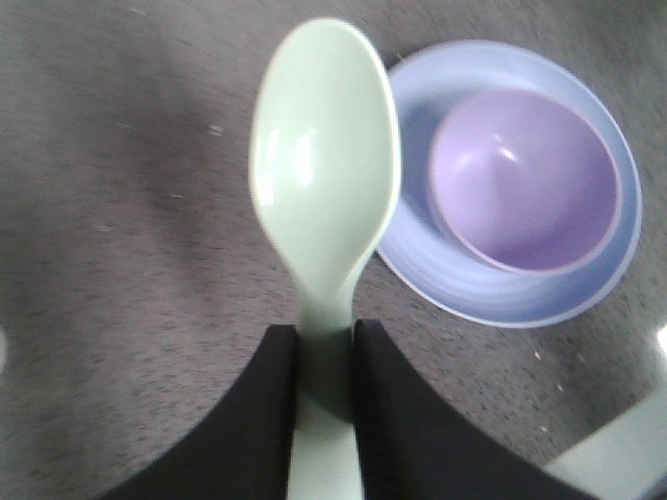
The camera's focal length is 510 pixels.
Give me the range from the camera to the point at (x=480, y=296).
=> The distance between the lens and the point at (x=480, y=296) is 36.3cm.
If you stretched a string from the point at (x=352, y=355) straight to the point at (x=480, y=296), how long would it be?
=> The distance from the point at (x=352, y=355) to the point at (x=480, y=296) is 27.3cm.
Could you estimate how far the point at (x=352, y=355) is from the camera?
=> The camera is separated from the point at (x=352, y=355) by 11.1cm.
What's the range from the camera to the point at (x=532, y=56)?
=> The estimated depth of the point at (x=532, y=56) from the camera is 40.5cm.
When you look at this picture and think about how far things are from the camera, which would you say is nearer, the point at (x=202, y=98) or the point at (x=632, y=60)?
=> Depth-wise, of the point at (x=202, y=98) and the point at (x=632, y=60), the nearer is the point at (x=202, y=98).
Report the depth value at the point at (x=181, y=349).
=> Looking through the camera, the point at (x=181, y=349) is about 33.6cm away.
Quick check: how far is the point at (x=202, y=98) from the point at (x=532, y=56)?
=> The point at (x=202, y=98) and the point at (x=532, y=56) sit about 25.7cm from each other.
